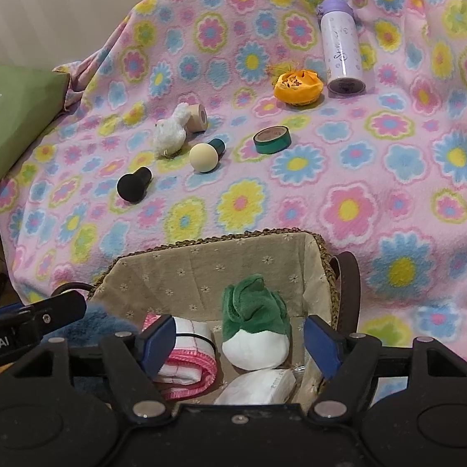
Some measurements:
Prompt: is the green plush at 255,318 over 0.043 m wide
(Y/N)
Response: Y

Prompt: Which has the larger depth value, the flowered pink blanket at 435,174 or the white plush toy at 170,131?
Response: the white plush toy

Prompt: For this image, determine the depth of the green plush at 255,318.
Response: 25.3 cm

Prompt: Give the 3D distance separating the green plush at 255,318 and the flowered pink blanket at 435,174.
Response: 23.5 cm

